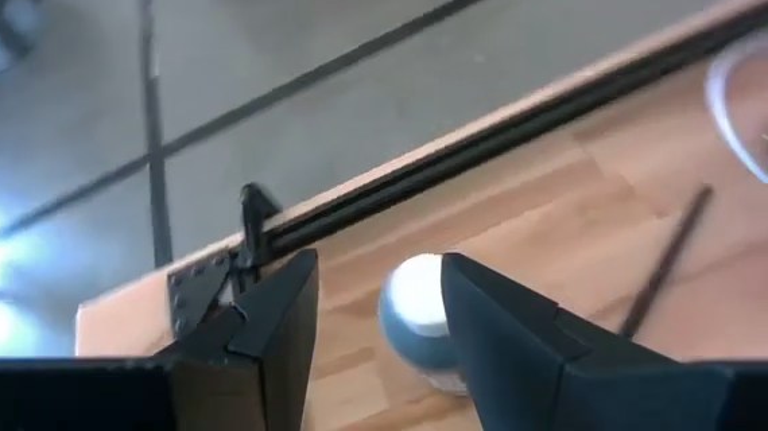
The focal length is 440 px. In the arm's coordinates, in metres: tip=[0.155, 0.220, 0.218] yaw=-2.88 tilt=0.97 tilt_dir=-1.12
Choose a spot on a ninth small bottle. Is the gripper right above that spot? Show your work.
Ninth small bottle: at (425, 313)
Going straight down, the gripper lands at: (431, 373)
Gap right in the image ≈ 0.001 m
Gap up in the image ≈ 0.020 m
Image right, in the arm's axes = (cos(yaw), sin(yaw)) = (cos(-2.88), sin(-2.88)) = (-0.966, -0.259)
Image up, in the arm's axes = (-sin(yaw), cos(yaw)) = (0.259, -0.966)
Move = gap right × image right + gap up × image up = 0.001 × (-0.966, -0.259) + 0.020 × (0.259, -0.966) = (0.004, -0.020) m
Goal = tip + move = (0.155, 0.220) + (0.004, -0.020) = (0.159, 0.200) m
Length of the move = √(0.004² + (-0.020)²) = 0.02040 m
Lined up (within 0.02 m)? 0.02040 ≥ 0.02, so no
